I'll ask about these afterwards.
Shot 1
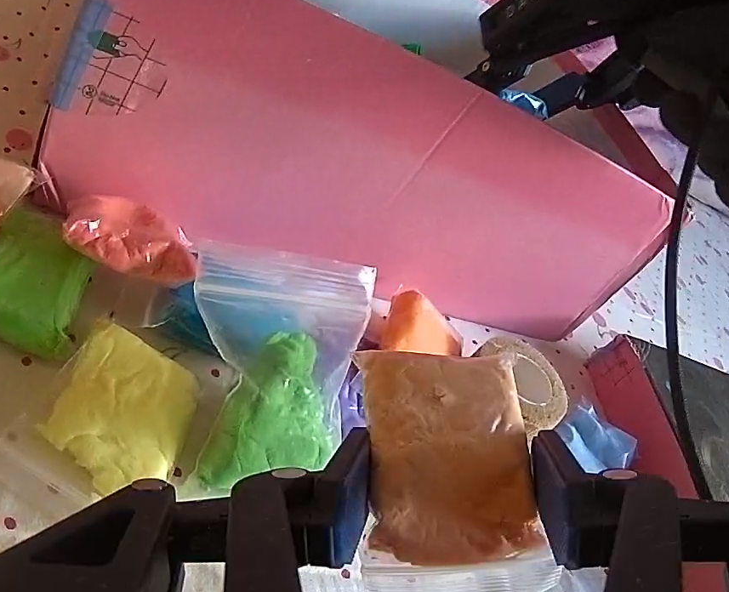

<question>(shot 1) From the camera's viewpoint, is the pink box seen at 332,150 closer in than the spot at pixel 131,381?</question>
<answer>No.</answer>
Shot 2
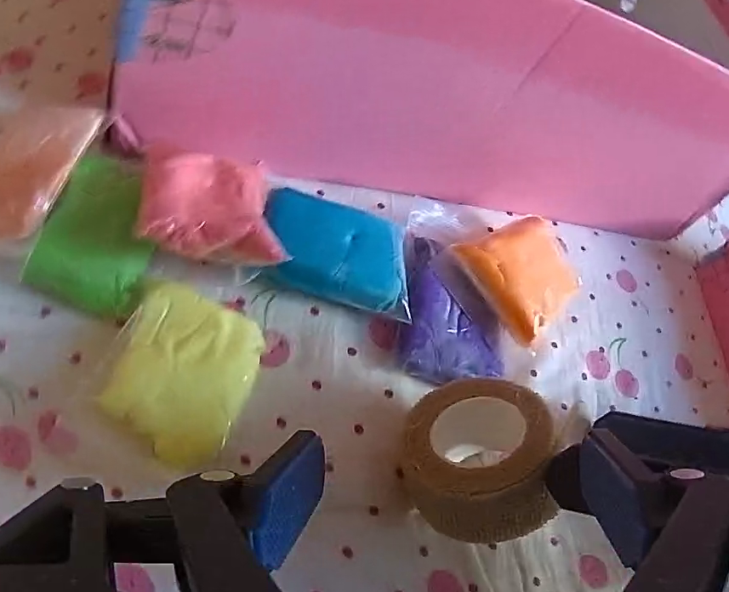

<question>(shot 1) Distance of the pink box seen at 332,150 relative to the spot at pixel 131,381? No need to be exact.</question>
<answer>Roughly 0.10 m.</answer>
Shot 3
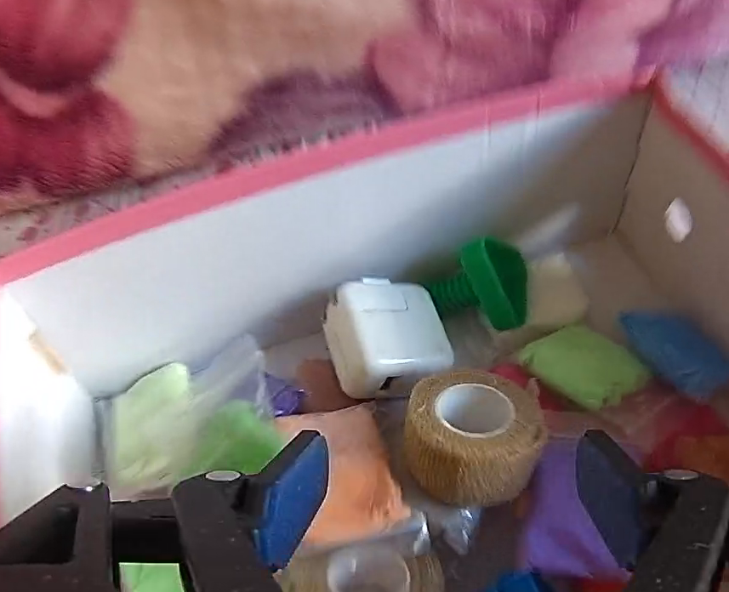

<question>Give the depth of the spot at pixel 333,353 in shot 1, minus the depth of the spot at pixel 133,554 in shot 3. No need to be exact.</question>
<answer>0.11 m.</answer>
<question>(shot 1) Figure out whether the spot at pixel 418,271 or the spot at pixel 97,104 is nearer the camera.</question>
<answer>The spot at pixel 97,104.</answer>
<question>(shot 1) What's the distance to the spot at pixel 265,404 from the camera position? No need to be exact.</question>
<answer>Roughly 0.18 m.</answer>
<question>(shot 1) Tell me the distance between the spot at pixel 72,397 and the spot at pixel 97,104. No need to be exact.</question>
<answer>Roughly 0.09 m.</answer>
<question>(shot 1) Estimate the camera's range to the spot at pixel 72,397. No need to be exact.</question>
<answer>Roughly 0.16 m.</answer>
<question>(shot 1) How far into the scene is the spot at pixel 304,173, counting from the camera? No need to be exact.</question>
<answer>Roughly 0.23 m.</answer>
